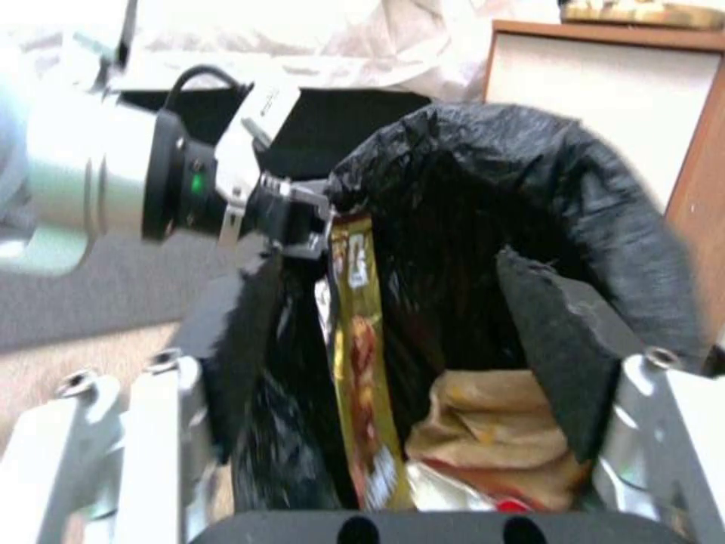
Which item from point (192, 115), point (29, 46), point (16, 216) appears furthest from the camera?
point (192, 115)

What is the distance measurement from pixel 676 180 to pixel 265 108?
1.701ft

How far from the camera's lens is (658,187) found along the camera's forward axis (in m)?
0.490

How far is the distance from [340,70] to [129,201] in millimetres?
500

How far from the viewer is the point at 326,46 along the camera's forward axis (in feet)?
2.002

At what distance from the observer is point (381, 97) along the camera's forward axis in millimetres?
772

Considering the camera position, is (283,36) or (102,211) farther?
(283,36)

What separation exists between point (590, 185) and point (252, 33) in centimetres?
52.4

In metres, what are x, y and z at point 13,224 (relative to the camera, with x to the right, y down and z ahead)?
(-0.206, -0.022, 0.216)

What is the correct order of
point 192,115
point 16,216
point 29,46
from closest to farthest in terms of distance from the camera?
point 16,216 < point 29,46 < point 192,115

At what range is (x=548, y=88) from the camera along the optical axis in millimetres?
623

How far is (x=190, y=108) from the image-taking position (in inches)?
24.20

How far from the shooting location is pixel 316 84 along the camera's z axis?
64.6 cm

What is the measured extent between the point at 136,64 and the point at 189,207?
15.86 inches

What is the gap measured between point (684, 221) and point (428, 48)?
1.442 ft

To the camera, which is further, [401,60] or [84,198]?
[401,60]

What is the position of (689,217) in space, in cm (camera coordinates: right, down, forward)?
(45.3, -5.8, 50.7)

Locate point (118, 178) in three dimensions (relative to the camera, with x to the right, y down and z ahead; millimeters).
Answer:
(-149, -43, 224)

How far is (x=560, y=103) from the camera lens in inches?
23.79

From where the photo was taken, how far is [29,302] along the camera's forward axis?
598 millimetres

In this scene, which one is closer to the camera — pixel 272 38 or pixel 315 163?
pixel 272 38

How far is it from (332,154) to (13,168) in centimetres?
59.4

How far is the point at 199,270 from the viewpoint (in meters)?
0.690
